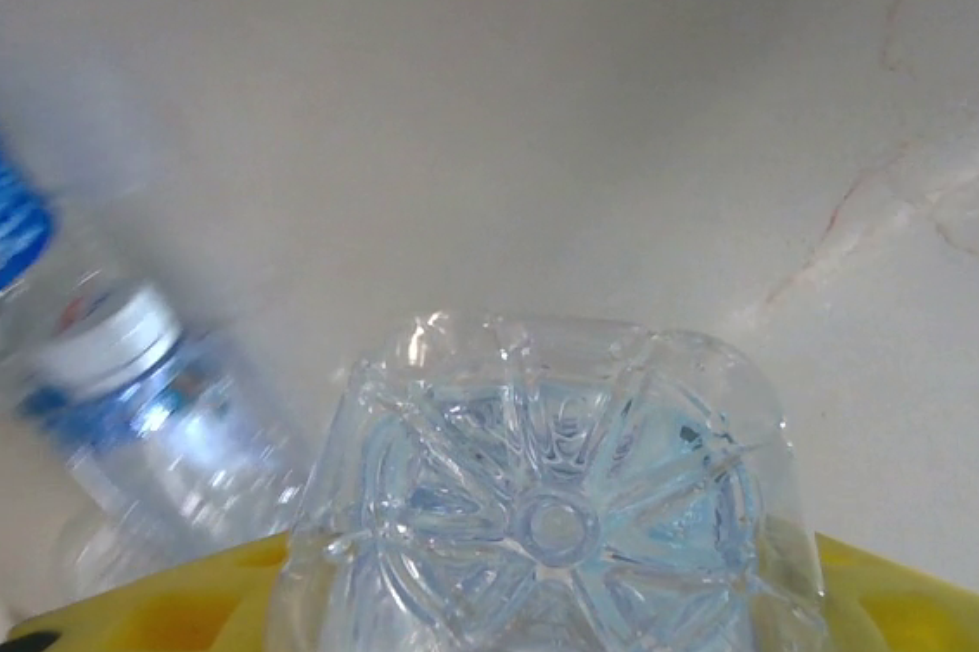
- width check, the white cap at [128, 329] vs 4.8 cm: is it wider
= No.
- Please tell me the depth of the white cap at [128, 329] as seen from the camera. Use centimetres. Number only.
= 18.0
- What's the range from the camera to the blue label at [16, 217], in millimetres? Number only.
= 177
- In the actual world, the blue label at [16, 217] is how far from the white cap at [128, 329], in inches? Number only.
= 1.6
